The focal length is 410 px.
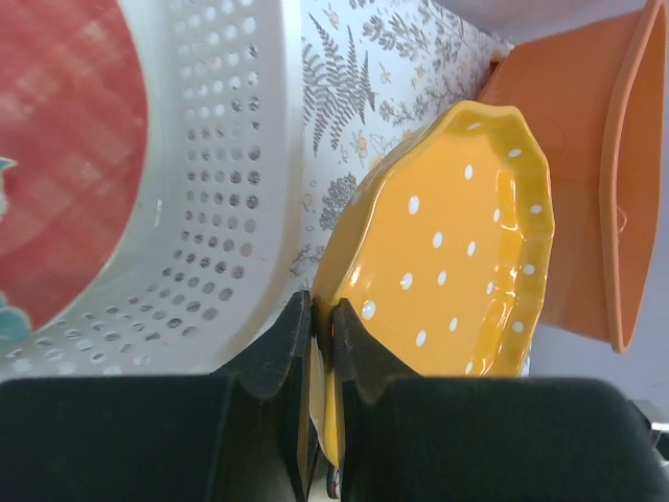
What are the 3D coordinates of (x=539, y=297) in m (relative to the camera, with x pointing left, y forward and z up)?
(-0.132, 0.251, -0.026)

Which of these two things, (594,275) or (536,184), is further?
(594,275)

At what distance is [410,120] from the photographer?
0.407 meters

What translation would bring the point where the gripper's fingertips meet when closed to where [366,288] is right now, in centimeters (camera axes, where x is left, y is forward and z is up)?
(-1.7, 1.5, 0.5)

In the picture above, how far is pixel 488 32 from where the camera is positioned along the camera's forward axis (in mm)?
509

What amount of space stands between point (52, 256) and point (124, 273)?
5.2 centimetres

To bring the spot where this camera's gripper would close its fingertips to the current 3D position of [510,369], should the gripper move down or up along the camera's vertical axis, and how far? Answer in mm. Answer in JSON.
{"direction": "down", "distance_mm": 53}

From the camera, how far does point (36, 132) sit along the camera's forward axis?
0.165 metres

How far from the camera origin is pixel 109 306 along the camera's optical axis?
20.4cm

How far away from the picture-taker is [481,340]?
247 millimetres

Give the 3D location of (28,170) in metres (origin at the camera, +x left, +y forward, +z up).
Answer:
(0.121, 0.165, 0.034)

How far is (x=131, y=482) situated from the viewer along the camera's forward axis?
29 millimetres

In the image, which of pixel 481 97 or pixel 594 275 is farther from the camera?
pixel 481 97

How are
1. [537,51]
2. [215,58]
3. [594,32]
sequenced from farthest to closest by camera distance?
[537,51], [594,32], [215,58]

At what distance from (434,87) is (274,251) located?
1.079ft

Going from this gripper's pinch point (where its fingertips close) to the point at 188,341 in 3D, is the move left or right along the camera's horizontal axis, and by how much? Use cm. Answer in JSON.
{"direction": "left", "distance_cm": 5.8}

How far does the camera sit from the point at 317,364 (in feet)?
0.459

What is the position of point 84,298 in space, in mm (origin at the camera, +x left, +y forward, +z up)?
(120, 202, -22)

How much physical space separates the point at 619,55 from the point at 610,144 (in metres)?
0.107

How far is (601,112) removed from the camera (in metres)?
0.340

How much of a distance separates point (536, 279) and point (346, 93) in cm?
20.4

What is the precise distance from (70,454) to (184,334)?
159 millimetres

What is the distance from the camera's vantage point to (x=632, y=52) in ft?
1.168

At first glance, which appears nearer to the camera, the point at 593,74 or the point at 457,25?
the point at 593,74

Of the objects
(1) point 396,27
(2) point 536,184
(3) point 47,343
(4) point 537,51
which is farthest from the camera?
(4) point 537,51

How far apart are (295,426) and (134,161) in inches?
6.02

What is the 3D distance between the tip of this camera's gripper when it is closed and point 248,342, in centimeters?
5.1
